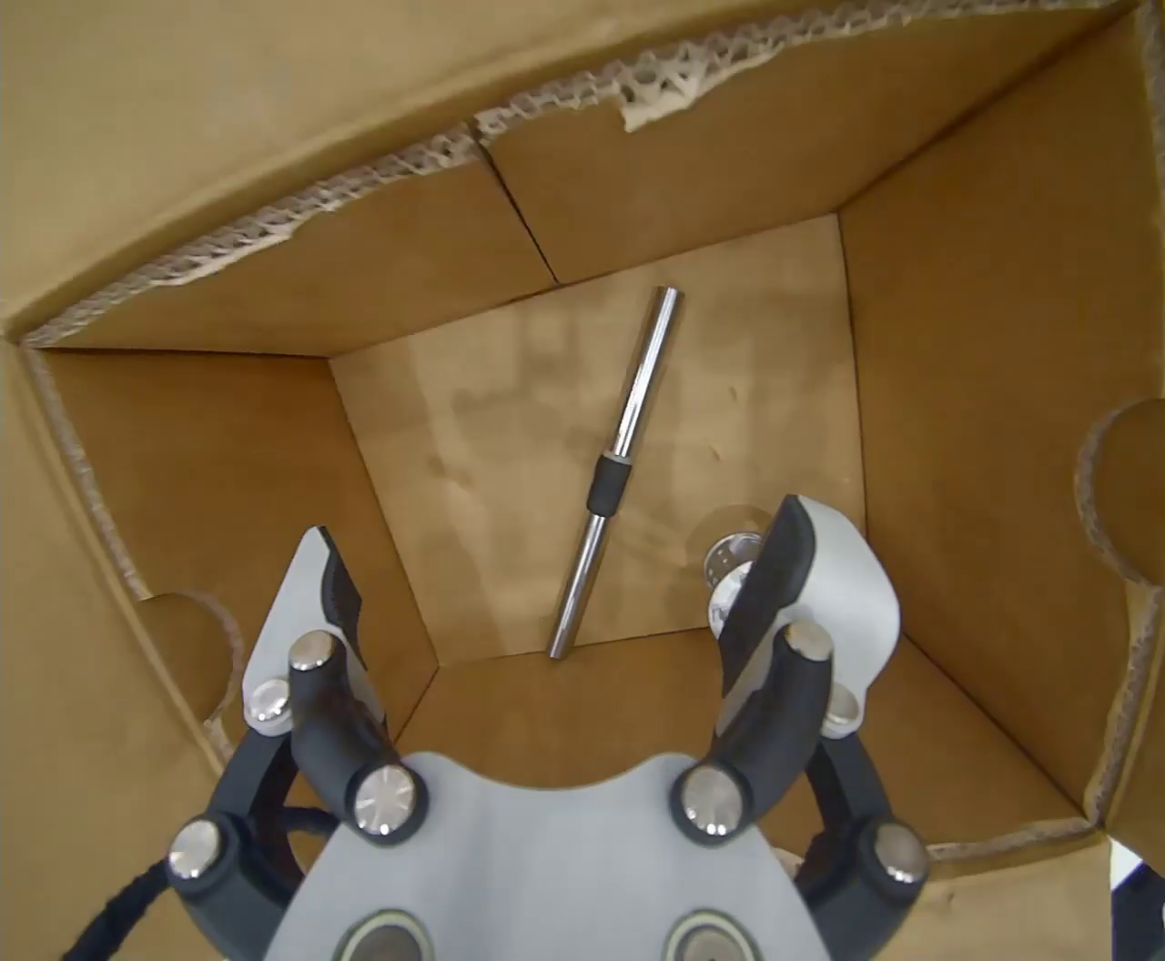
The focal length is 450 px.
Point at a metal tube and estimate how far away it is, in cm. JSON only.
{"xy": [628, 429], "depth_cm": 25.1}
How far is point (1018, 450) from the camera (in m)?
0.14
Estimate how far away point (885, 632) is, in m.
0.08
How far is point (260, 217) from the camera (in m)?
0.11
